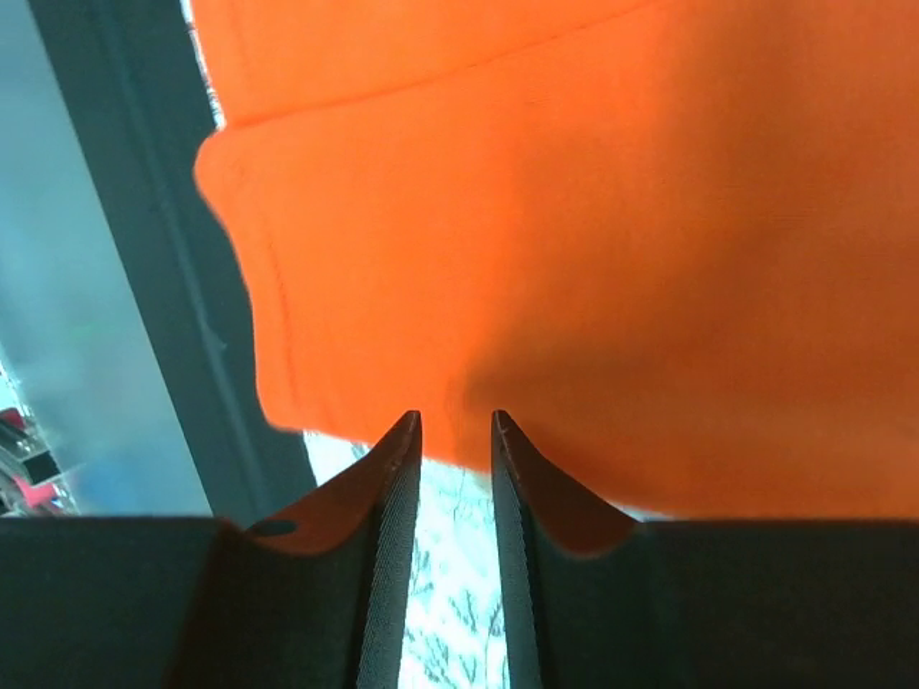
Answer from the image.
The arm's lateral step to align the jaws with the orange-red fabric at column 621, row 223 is 0.036 m to the right.
